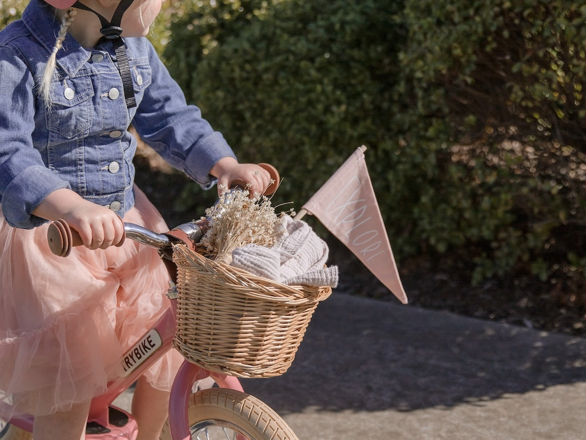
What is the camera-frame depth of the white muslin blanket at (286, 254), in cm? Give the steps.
Edges: (232, 251), (337, 281)
Actual span parallel to the image plane: about 25.0 cm
Span in pixels = sqrt((337 - 232)^2 + (281 - 251)^2) = 109 px
Focal length: about 860 px
Distance = focal length * actual span / span in pixels = 860 * 25.0 / 109 = 197.2 cm
